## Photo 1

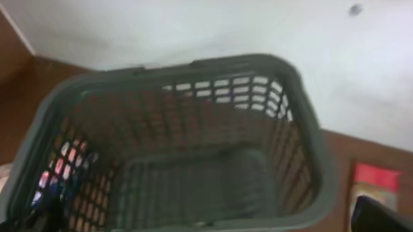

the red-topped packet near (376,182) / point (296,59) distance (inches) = 12.3
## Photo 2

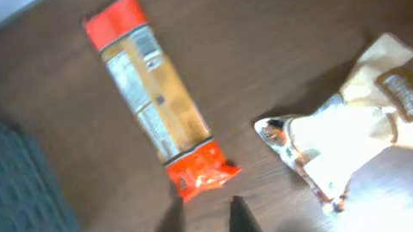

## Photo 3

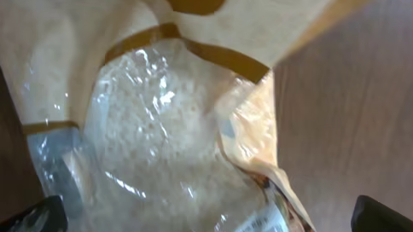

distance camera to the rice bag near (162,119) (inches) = 4.2
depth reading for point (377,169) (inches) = 6.6
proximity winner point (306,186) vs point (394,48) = point (394,48)
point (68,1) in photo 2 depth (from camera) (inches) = 16.6
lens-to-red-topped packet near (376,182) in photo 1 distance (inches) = 22.7
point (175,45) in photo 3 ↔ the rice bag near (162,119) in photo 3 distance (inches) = 1.3
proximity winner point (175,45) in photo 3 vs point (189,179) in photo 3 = point (175,45) in photo 3
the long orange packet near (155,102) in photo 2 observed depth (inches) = 14.5
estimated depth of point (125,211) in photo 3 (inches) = 4.8
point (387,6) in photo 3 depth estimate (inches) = 4.9
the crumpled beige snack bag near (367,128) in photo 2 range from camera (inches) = 13.3
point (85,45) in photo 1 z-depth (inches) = 34.8
